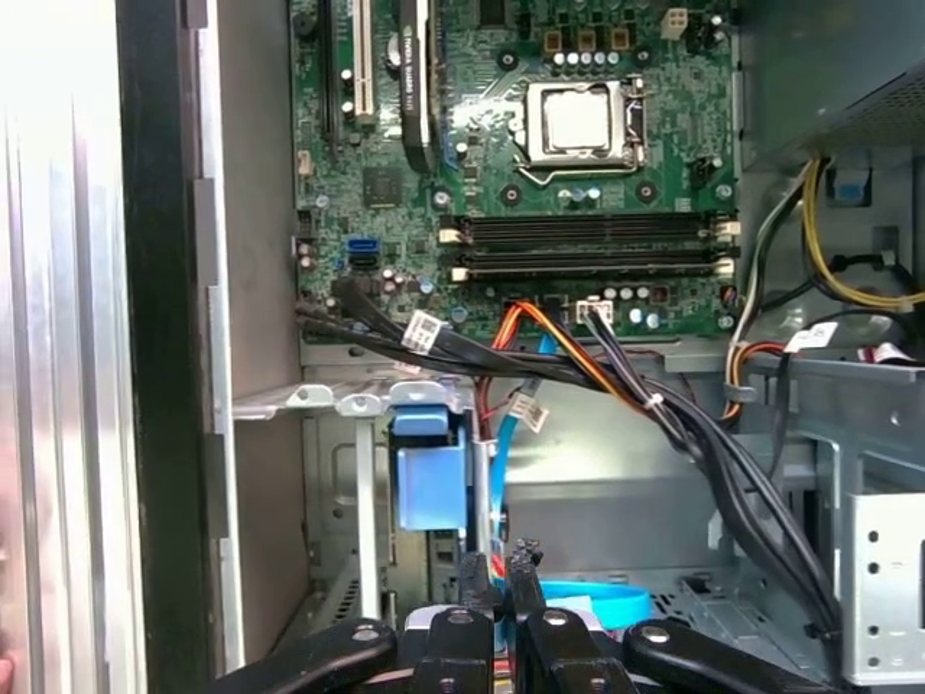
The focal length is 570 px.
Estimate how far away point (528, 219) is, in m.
0.310
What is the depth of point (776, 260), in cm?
32.2
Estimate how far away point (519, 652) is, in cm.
11.4
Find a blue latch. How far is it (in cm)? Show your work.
Location: (431, 470)
Opposite edges: (429, 407), (429, 529)
Apparent span = 529 − 407 = 122 px
True span ≈ 3.9 cm
Distance = focal length × true span ÷ apparent span = 570 × 3.9 ÷ 122 = 18.2 cm
